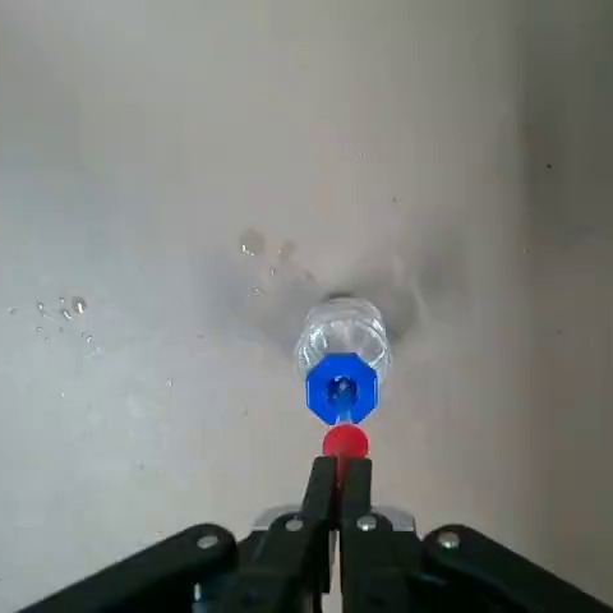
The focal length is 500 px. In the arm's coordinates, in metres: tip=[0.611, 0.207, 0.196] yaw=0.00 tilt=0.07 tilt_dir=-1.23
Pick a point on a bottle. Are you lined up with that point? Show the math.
Bottle: pixel (342, 348)
Spot straight below the gripper: (350, 388)
Gap right in the image ≈ -0.005 m
Gap up in the image ≈ 0.014 m
Image right, in the arm's axes = (cos(yaw), sin(yaw)) = (cos(0.00), sin(0.00)) = (1.000, 0.000)
Image up, in the arm's axes = (-sin(yaw), cos(yaw)) = (0.000, 1.000)
Move = gap right × image right + gap up × image up = -0.005 × (1.000, 0.000) + 0.014 × (0.000, 1.000) = (-0.005, 0.014) m
Goal = tip + move = (0.611, 0.207) + (-0.005, 0.014) = (0.606, 0.221) m
Length of the move = √((-0.005)² + 0.014²) = 0.015 m
Lined up (within 0.02 m)? 0.015 < 0.02, so yes
